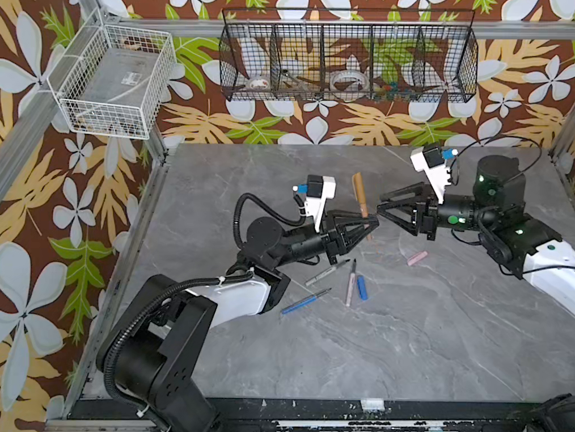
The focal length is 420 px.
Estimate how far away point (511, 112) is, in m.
1.160
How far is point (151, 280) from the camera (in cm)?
50.8
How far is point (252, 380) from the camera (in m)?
0.835
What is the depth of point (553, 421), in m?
0.635
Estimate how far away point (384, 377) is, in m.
0.835
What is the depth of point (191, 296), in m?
0.514
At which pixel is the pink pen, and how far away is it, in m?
(350, 296), 0.940 m
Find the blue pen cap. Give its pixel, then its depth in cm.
(361, 281), 96.3 cm
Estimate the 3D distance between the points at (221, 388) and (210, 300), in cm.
40.5
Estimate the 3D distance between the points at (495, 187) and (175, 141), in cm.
97.7
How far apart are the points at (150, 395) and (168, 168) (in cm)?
87.4
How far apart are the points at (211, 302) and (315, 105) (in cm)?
75.2
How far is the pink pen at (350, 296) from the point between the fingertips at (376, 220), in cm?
27.6
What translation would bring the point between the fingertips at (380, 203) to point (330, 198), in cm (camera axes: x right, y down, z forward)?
-8.5, -0.9, -2.5
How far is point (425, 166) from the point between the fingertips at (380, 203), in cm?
11.0
